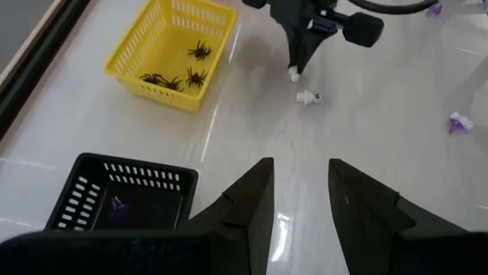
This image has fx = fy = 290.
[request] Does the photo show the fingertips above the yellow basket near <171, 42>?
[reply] No.
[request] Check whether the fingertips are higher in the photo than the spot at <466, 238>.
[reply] Yes.
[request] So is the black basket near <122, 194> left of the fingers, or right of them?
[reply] That's left.
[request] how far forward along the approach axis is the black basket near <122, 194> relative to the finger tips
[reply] Estimated 16 centimetres.
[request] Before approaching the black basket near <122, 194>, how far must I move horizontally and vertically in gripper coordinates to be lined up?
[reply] Shift 17 centimetres left and 12 centimetres down.
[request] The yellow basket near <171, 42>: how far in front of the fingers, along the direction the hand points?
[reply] 32 centimetres ahead.
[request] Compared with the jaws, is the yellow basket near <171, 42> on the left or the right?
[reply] Hmm, left.
